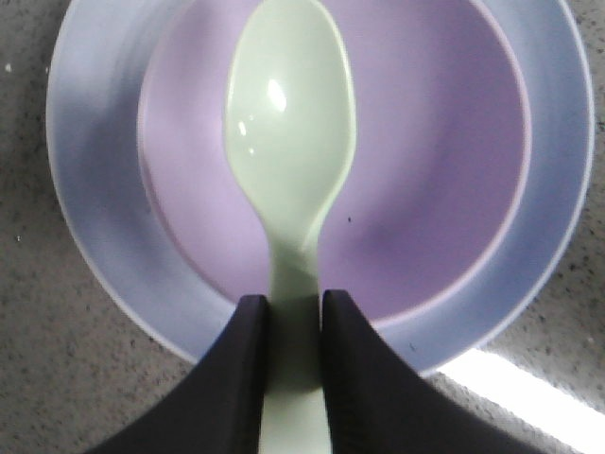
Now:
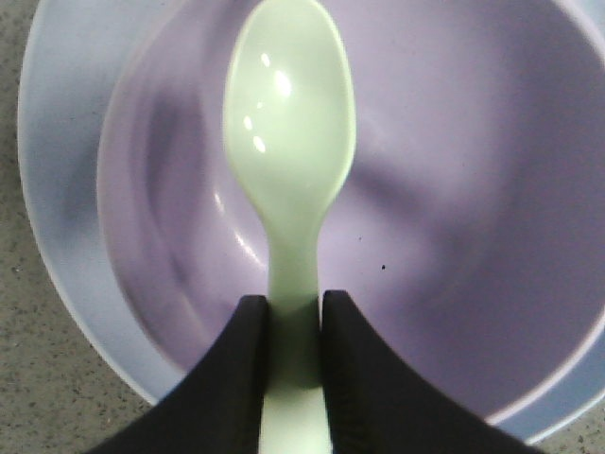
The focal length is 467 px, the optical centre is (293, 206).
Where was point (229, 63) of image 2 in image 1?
[229, 45]
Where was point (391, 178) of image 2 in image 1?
hidden
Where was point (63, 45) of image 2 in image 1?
[87, 33]
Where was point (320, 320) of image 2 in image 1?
on the gripper
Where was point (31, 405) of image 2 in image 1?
[24, 369]
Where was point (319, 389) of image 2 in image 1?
moved
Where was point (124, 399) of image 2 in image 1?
[118, 355]
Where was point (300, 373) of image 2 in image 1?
moved
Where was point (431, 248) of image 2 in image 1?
[386, 200]
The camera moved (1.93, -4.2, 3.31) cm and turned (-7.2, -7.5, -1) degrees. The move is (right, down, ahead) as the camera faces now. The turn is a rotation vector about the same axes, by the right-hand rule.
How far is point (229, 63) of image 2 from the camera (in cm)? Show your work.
Same point in image 1: (229, 45)
Lens distortion: small
Without the rotation = (229, 45) rotated by (7.2, 7.5, 1) degrees = (292, -23)
Parallax in y = -23 − 63 = -86 px
Pixels from centre = -23 − 206 = -229 px
Depth = (focal length × move down − pixels from centre × move ahead) / parallax = (467 × (-4.2) − (-229) × 3.31) / (-86) = (-1961.4 − (-757.99)) / (-86) = -1203.41 / (-86) = 14.0 cm
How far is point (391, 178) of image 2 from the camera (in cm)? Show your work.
Same point in image 1: hidden, so can't triangulate
Depth ≈ 16.7 cm
